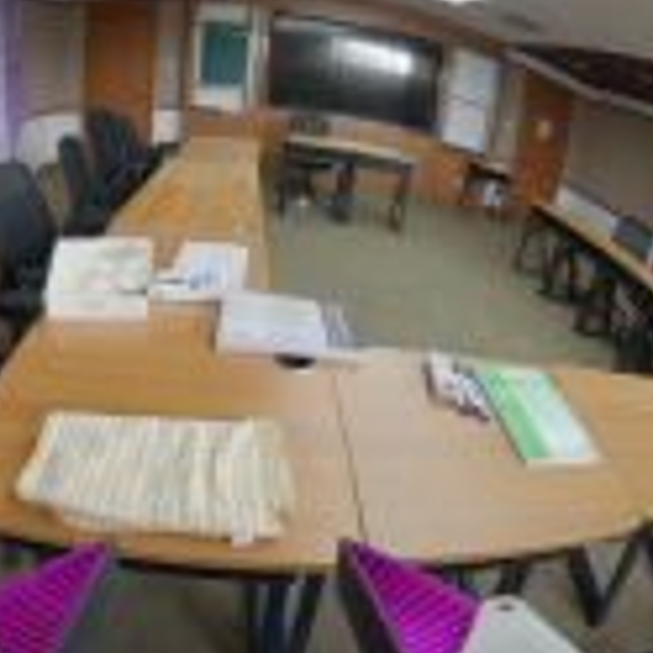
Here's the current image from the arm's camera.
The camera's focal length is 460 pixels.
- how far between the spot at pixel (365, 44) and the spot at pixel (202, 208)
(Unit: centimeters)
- 481 cm
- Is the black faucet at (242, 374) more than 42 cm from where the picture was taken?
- Not found
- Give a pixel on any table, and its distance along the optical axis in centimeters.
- (381, 471), 65 cm
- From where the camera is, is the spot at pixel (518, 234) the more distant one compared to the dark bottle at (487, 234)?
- Not in view
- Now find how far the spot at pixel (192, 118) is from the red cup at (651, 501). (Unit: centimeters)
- Not in frame
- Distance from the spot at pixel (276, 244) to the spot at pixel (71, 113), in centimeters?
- 371 cm
